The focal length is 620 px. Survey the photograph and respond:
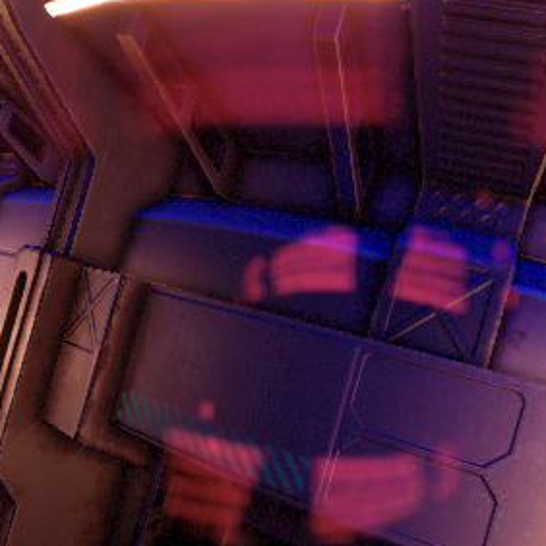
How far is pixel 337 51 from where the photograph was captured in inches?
83.4

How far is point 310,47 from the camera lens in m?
2.33

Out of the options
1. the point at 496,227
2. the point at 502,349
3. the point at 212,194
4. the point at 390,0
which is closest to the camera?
the point at 390,0

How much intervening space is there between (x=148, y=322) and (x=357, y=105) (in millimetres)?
1276

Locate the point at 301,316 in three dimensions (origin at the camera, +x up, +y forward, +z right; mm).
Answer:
(-189, 2522, 123)

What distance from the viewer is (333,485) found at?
2124 millimetres

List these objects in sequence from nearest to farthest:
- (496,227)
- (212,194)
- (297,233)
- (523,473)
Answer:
(523,473) < (496,227) < (297,233) < (212,194)

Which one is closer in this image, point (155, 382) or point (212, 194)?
point (155, 382)

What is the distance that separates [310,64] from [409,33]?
1.43 ft

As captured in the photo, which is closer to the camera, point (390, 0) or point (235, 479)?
point (390, 0)

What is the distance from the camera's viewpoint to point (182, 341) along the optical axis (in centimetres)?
264

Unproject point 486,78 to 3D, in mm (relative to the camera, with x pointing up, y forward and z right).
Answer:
(592, 1972, 673)

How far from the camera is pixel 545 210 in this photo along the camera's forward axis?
2.44 metres

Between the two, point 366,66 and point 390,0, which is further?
point 366,66

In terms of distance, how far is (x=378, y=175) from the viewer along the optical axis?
271cm

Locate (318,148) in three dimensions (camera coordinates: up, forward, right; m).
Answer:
(0.53, 2.80, 0.21)

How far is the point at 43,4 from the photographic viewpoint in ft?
9.74

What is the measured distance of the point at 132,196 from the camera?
3.30 m

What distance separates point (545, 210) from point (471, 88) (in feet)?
2.28

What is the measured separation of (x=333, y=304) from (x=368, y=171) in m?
0.58

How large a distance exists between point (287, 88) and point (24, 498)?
7.25 ft

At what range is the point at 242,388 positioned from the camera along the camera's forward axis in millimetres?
2380

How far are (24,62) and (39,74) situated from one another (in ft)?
0.67
